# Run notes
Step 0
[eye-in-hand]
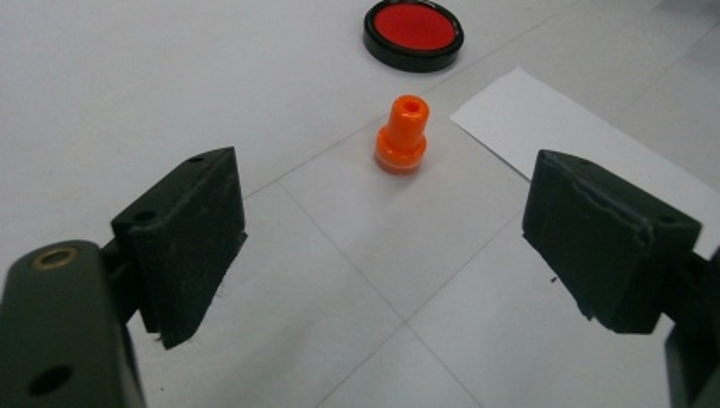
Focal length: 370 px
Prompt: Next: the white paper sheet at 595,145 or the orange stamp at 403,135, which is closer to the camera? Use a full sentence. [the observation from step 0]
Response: Between the white paper sheet at 595,145 and the orange stamp at 403,135, the one that comes first in depth is the orange stamp.

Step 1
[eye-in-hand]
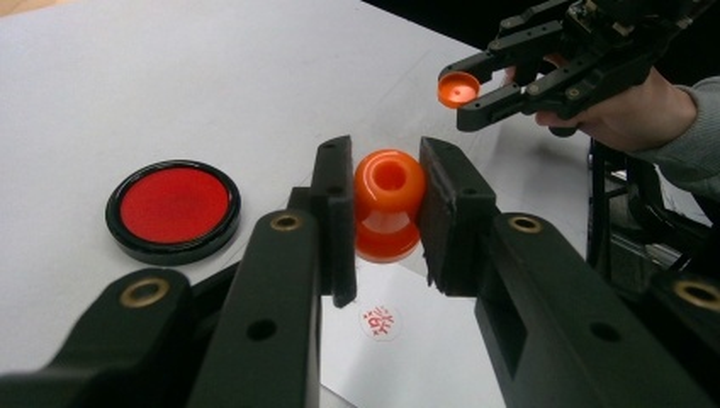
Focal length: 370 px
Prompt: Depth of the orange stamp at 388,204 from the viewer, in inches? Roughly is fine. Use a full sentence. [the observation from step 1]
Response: The estimated depth of the orange stamp at 388,204 from the camera is 4 inches.

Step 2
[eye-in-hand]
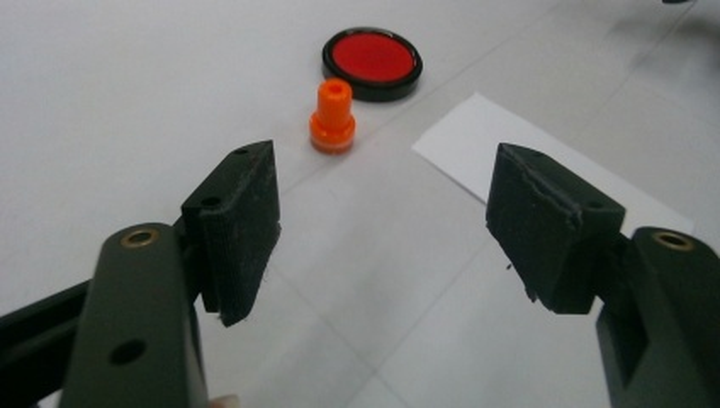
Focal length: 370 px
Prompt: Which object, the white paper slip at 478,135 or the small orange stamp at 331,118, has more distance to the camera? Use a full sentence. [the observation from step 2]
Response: Of the white paper slip at 478,135 and the small orange stamp at 331,118, the one sitting further away is the white paper slip.

